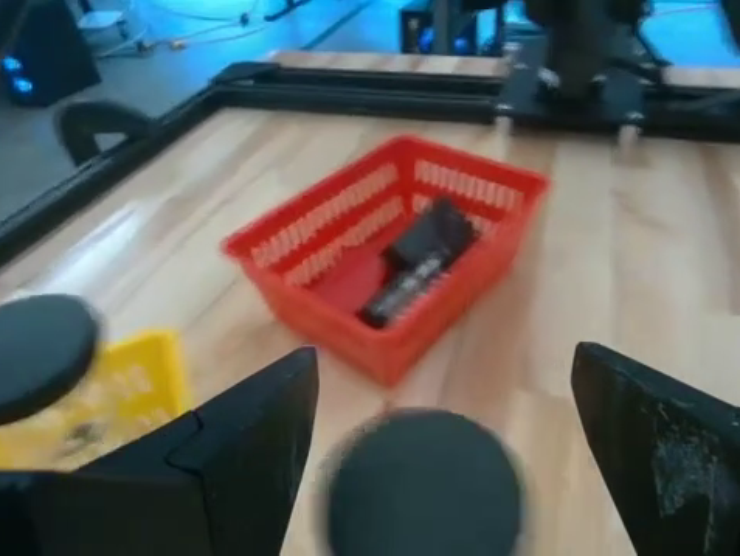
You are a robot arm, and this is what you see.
[INFO] the red basket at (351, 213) lateral position vs fingertips: left by 5 cm
[INFO] fingertip plane to the black lid at (14, 361): 3 cm
[INFO] lateral correction for the black lid at (14, 361): left by 12 cm
[INFO] TCP advance needed to reach the red basket: 22 cm
